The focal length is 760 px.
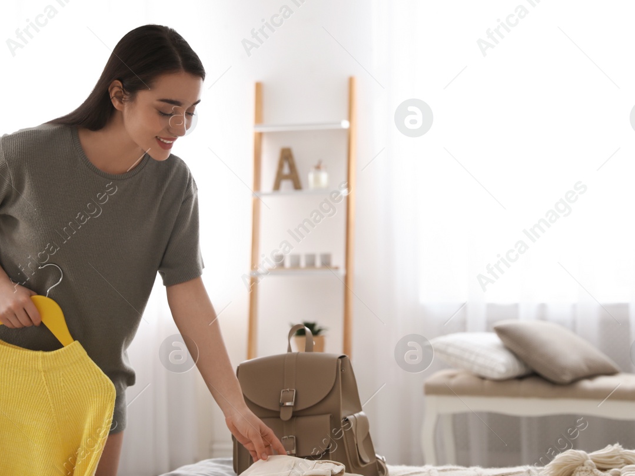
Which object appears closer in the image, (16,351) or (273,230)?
(16,351)

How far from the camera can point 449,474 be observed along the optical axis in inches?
57.0

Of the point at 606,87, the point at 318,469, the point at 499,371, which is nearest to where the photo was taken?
the point at 318,469

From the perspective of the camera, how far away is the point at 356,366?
3.47 metres

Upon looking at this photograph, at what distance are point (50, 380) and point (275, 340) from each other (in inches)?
93.6

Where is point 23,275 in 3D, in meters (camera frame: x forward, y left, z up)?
(1.40, 0.54, -0.07)

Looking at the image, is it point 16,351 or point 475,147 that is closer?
point 16,351

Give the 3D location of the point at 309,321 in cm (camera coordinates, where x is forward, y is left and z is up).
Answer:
(357, 4, -39)

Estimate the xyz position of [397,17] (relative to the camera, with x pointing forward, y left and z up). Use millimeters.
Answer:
(3466, -361, 997)

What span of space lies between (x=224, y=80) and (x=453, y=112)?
110 cm

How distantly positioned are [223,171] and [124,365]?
2236mm

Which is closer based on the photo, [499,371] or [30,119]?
[499,371]

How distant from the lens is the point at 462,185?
3.36m

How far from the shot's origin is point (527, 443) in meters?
3.19

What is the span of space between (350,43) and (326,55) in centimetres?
13

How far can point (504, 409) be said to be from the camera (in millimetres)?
2791

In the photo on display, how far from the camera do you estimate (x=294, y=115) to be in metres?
3.64

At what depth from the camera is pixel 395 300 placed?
340cm

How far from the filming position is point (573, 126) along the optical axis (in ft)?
10.7

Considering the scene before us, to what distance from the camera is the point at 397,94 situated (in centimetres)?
346

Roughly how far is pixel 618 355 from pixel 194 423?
1.87 metres

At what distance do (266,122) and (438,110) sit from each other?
827 mm

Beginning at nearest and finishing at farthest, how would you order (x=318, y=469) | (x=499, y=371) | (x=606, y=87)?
(x=318, y=469) → (x=499, y=371) → (x=606, y=87)
